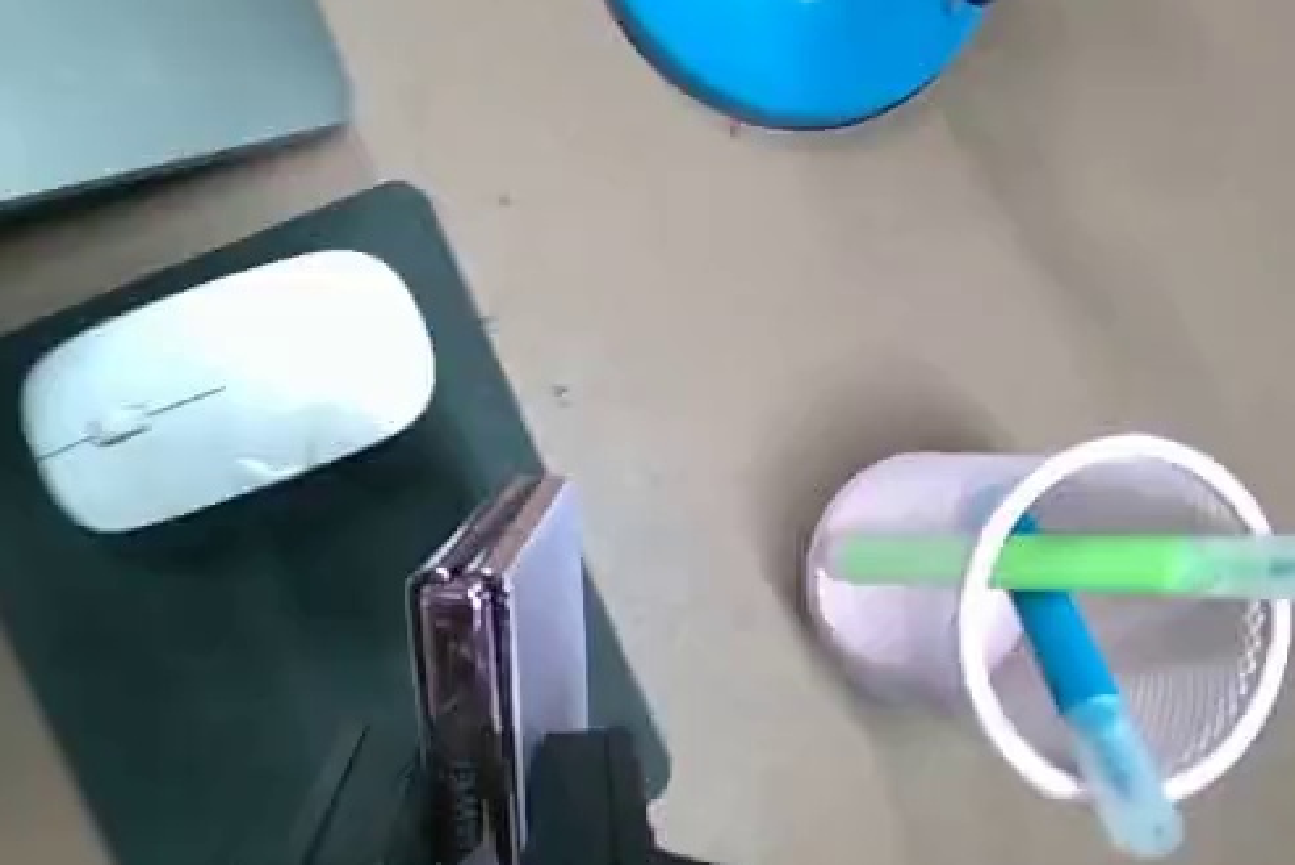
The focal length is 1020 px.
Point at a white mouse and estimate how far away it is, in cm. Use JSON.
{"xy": [269, 372], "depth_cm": 27.6}
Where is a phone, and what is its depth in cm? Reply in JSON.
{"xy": [497, 595], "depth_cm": 12.9}
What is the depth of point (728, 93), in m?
0.312
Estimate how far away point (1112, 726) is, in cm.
24.0
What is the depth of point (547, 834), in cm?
11.9
